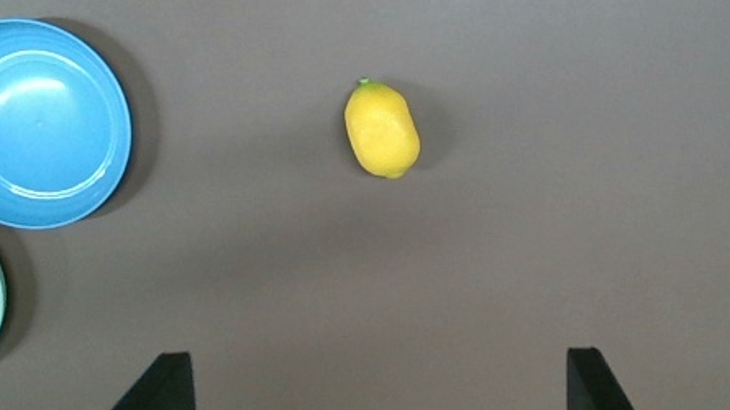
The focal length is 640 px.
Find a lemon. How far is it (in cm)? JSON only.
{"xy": [381, 132], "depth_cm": 54.2}
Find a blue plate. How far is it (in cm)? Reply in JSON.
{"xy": [23, 109], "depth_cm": 59.4}
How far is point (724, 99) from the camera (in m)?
0.590
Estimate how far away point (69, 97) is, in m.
0.592
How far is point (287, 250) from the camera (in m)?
0.624
